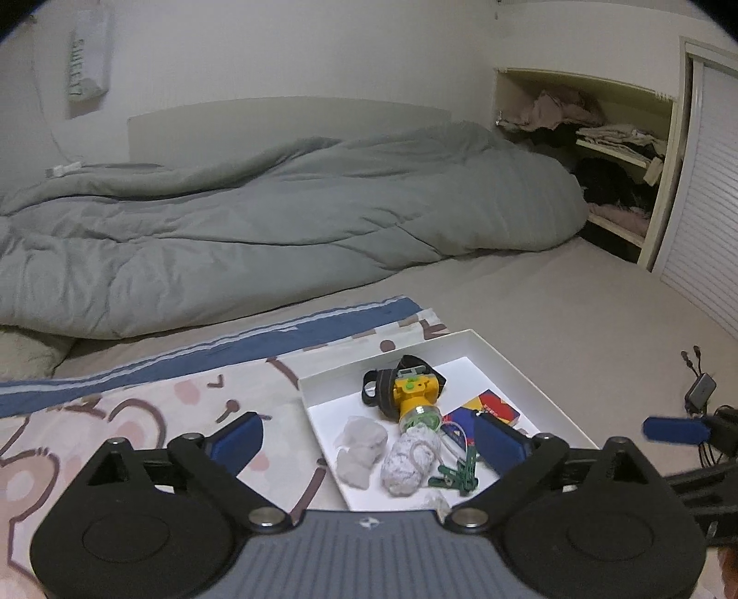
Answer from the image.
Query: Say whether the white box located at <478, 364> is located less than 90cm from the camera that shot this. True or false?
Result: True
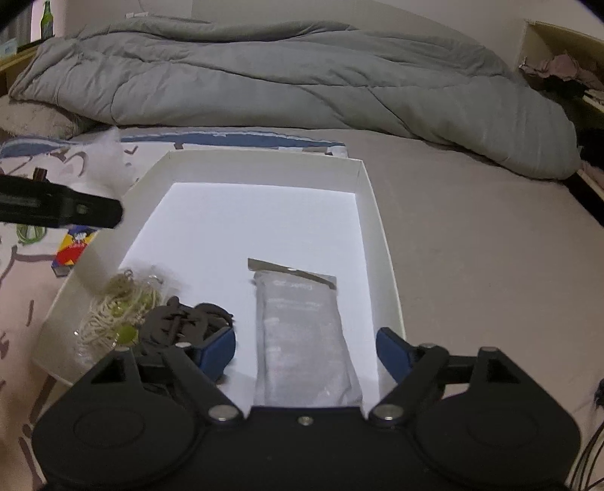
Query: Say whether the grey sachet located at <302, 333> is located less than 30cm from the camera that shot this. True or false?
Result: True
